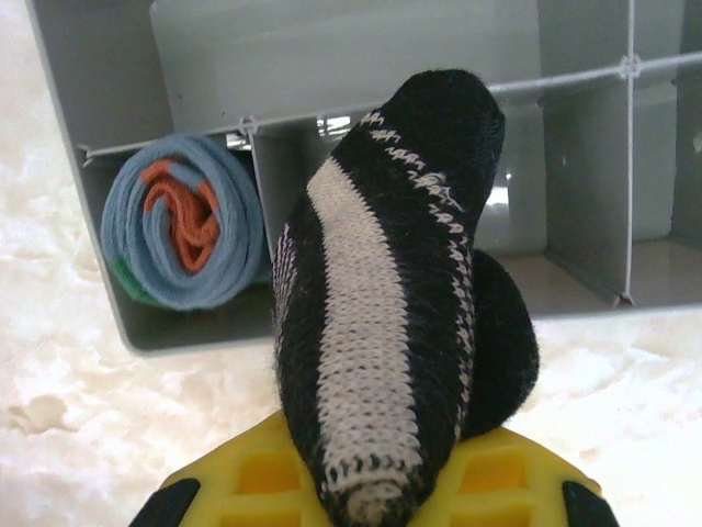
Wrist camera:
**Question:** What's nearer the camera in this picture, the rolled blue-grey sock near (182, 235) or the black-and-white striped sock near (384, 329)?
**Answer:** The black-and-white striped sock.

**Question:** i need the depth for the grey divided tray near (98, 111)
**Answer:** 16.6 cm.

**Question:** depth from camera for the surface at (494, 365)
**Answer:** 8.2 cm.

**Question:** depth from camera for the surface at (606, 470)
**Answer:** 25.2 cm.

